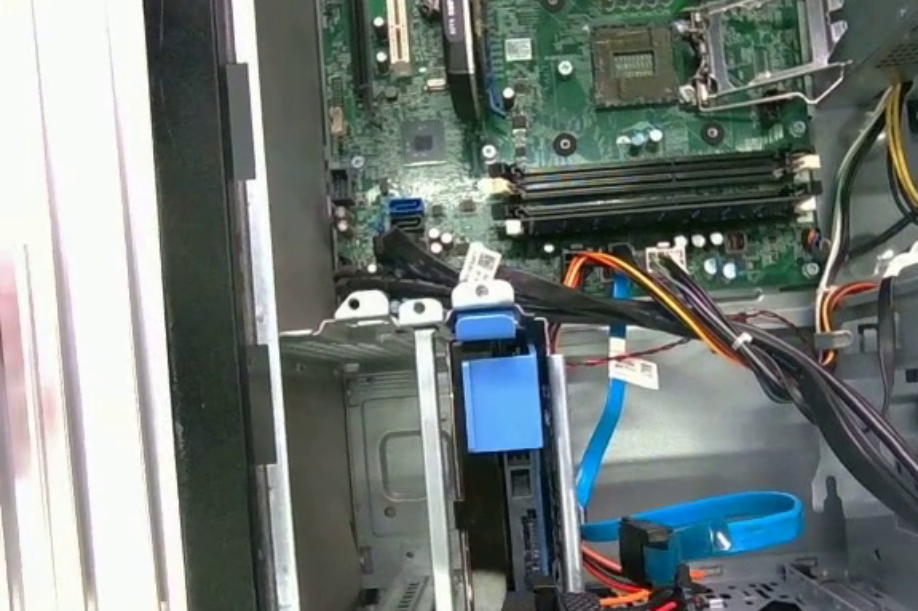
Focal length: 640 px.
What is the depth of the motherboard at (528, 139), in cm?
32.6
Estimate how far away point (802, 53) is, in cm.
31.6
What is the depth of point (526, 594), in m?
0.15
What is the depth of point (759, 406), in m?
0.34
